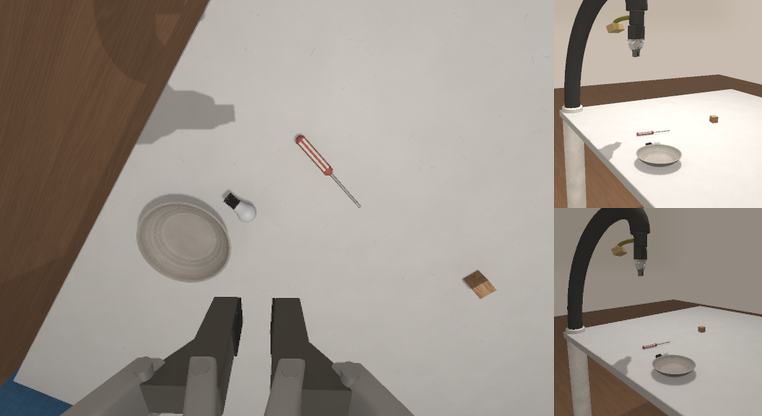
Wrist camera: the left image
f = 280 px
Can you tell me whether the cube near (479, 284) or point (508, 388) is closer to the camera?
the cube near (479, 284)
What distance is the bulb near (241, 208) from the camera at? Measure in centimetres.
around 37.7 centimetres
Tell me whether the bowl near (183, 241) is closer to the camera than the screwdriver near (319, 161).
no
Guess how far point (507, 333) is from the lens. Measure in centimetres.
around 48.6 centimetres
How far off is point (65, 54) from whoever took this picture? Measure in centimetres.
around 105.5 centimetres
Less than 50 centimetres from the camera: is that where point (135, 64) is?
no
